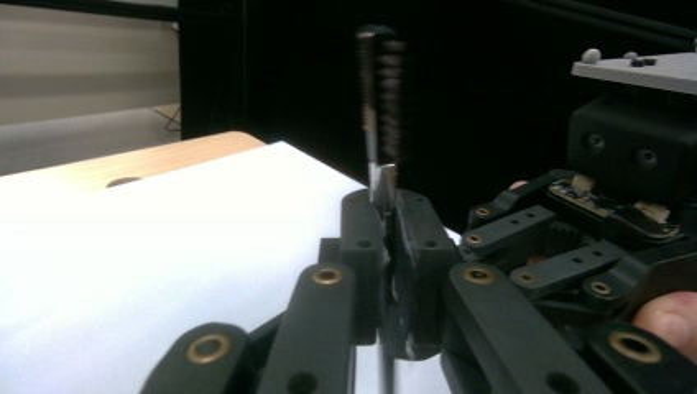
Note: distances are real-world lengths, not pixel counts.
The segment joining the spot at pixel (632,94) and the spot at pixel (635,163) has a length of 2.8cm.
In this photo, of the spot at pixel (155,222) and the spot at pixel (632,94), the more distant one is the spot at pixel (155,222).
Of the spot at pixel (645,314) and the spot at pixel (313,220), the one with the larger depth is the spot at pixel (313,220).
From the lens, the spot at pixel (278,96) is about 133.9cm away.
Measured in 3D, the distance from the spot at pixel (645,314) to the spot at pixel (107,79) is 174.0cm.
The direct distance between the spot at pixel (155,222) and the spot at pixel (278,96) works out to 106.0cm.
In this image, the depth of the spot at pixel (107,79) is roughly 140.3cm.
